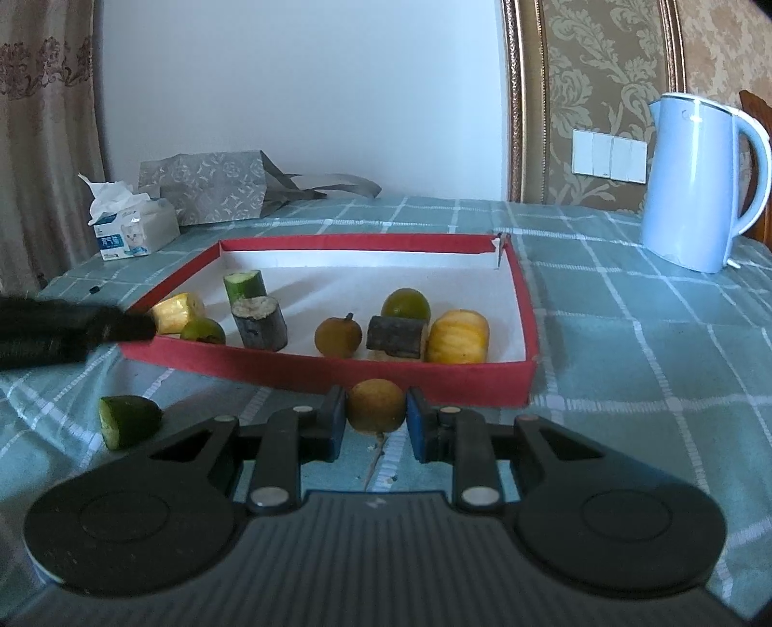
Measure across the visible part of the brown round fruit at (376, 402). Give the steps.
Actual size ≈ 2.2 cm
Opposite edges: (376, 378), (376, 435)
Apparent size = 435 - 378 = 57 px
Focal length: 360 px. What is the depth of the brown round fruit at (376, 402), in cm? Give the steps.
Distance from the camera = focal length * actual size / apparent size = 360 * 2.2 / 57 = 13.9 cm
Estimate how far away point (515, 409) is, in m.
0.189
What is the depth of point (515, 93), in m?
0.548
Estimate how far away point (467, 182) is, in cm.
74.8
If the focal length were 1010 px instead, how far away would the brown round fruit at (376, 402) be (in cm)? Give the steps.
Distance from the camera = focal length * actual size / apparent size = 1010 * 2.2 / 57 = 39.0 cm
